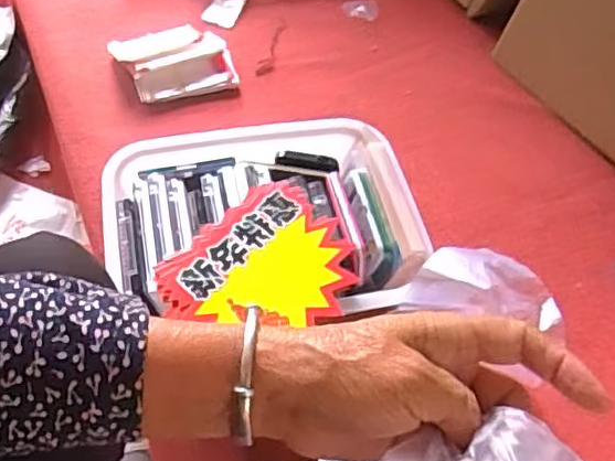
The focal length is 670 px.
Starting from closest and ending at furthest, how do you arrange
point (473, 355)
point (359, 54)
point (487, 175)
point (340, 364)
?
point (340, 364) < point (473, 355) < point (487, 175) < point (359, 54)

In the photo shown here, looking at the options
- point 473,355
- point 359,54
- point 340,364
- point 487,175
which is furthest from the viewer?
point 359,54

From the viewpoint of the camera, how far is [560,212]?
30.48 inches

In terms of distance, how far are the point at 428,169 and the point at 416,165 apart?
0.013 meters

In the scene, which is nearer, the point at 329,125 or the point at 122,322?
the point at 122,322

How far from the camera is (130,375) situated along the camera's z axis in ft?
0.983

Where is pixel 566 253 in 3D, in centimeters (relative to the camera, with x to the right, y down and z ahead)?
(25.6, 1.8, 75.1)

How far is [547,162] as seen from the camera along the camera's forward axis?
2.666 feet

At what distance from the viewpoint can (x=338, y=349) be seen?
0.301 meters

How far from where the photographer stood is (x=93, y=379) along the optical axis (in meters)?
0.297

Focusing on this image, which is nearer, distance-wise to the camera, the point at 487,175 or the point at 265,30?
the point at 487,175

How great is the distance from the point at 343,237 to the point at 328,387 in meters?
0.332

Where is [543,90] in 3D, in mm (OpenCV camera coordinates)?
(280, -175, 871)

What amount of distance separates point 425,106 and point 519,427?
1.919 feet

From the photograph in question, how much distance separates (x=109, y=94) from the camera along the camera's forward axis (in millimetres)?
799

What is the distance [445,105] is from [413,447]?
0.605m

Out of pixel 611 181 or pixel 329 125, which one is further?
pixel 611 181

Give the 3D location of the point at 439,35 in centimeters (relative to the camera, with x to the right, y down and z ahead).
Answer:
(17.5, -26.7, 93.3)

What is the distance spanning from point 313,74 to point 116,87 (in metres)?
0.253

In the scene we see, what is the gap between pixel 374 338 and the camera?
1.001 feet

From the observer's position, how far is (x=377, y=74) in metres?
0.864

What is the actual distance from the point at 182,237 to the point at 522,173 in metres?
0.404

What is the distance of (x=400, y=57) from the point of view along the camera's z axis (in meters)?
0.892
